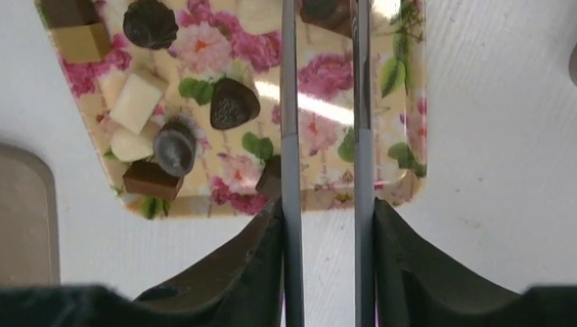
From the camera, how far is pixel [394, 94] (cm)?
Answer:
26.5 cm
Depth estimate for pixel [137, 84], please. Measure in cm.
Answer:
26.9 cm
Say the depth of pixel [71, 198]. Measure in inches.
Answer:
13.7 in
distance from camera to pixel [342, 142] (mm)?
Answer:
287 mm
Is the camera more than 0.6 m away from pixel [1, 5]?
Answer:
No
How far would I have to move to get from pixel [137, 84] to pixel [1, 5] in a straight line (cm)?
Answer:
9.6 cm
